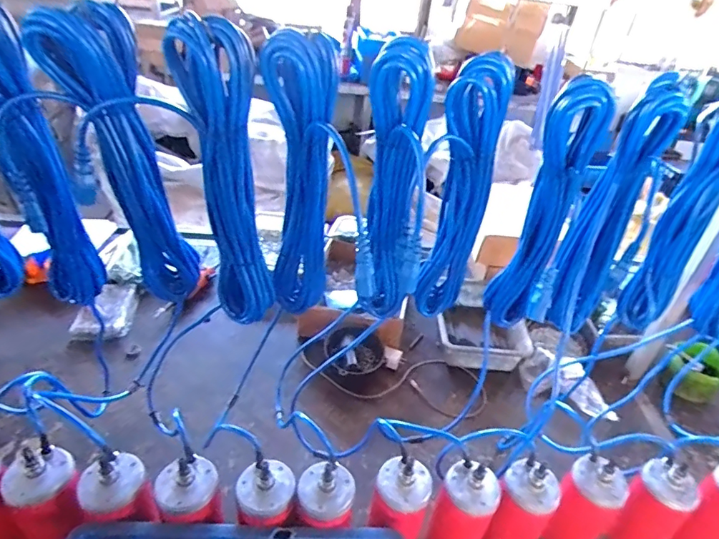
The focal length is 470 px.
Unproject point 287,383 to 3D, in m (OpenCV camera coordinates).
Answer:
(-0.135, 0.218, 0.898)

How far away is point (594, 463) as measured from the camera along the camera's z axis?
25.40 inches

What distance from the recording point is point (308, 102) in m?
0.477

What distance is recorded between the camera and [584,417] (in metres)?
0.912

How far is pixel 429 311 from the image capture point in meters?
0.655

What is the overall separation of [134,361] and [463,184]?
0.761m

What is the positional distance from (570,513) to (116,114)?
0.815 m

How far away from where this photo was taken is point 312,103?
479 millimetres

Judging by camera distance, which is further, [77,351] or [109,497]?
[77,351]

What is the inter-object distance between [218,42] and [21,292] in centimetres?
76.9

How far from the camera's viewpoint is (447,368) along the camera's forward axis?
1.021 metres

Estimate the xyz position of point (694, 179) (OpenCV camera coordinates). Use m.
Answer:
(0.410, -0.111, 0.550)

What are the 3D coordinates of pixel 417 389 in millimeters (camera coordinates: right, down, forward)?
(119, 243, 937)

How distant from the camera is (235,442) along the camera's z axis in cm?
81.1

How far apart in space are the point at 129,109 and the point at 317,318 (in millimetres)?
631

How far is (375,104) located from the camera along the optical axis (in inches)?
18.18

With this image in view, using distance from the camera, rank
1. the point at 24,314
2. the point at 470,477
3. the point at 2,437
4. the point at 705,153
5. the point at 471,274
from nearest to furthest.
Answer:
the point at 705,153 < the point at 470,477 < the point at 2,437 < the point at 24,314 < the point at 471,274

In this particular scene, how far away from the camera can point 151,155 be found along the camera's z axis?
1.685 feet

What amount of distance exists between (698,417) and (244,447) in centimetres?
90.8

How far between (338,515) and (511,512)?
0.860ft

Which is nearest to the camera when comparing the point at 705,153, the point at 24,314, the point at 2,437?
the point at 705,153

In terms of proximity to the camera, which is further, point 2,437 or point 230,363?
point 230,363

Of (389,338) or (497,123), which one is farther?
(389,338)
